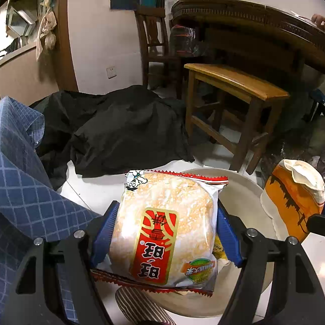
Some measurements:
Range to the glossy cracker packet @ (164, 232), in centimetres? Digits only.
9.0
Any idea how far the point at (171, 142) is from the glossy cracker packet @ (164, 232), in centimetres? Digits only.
66.4
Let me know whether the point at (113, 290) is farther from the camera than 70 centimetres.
No
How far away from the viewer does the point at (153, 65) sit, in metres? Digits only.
1.269
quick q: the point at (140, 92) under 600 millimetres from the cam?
No
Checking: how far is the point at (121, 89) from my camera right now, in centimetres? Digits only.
102.7
